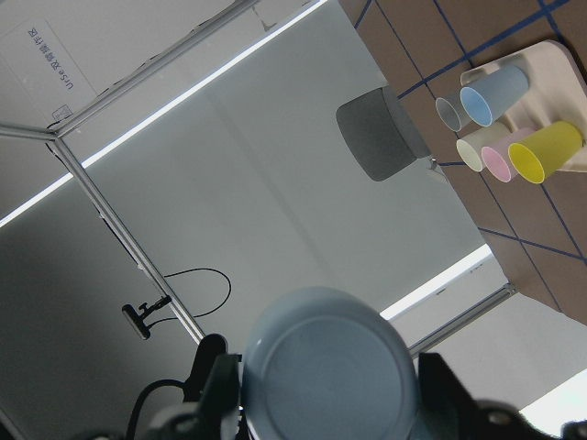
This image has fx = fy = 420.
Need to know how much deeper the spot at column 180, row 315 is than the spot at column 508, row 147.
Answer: About 0.56 m
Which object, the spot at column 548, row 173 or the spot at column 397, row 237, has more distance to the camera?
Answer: The spot at column 397, row 237
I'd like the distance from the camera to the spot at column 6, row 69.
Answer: About 2.20 m
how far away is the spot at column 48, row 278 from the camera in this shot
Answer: About 2.24 m
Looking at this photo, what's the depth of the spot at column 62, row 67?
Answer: About 2.21 m
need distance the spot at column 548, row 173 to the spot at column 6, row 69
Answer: About 2.56 m
